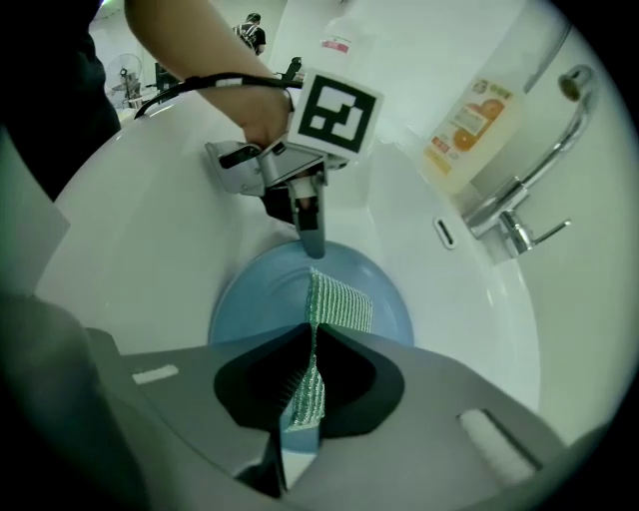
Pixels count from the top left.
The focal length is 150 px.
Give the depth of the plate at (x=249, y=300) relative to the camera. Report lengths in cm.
15.2 centimetres.
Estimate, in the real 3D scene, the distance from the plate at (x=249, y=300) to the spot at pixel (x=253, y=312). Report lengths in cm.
1.4 centimetres.
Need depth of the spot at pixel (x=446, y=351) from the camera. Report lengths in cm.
14.7 centimetres.
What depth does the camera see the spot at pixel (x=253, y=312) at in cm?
15.3 centimetres.
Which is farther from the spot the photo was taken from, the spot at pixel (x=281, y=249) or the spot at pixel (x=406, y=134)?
The spot at pixel (x=406, y=134).
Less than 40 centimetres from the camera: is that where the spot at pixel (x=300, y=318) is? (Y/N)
Y.
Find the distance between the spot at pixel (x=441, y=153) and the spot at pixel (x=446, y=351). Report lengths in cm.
30.4 centimetres.
